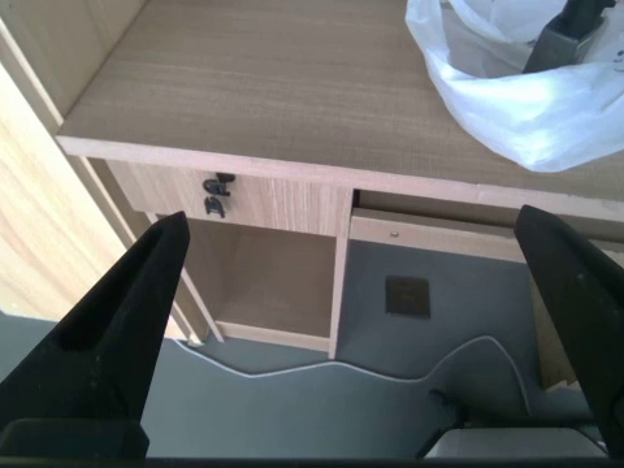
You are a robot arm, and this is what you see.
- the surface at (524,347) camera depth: 1.023 metres
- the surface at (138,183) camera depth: 0.516 metres
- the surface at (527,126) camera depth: 0.373 metres
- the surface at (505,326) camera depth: 1.053 metres
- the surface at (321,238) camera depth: 1.052 metres
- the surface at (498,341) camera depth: 1.033 metres
